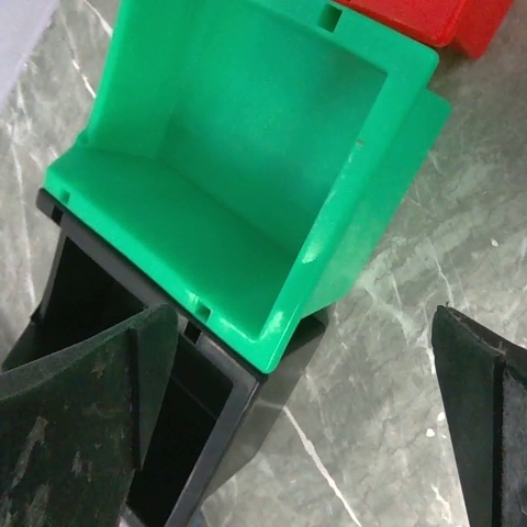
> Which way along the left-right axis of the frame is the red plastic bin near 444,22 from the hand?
right
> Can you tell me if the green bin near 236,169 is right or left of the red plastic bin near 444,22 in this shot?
left
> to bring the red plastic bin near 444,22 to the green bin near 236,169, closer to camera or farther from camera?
farther
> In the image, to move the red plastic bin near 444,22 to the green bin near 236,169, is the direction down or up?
down
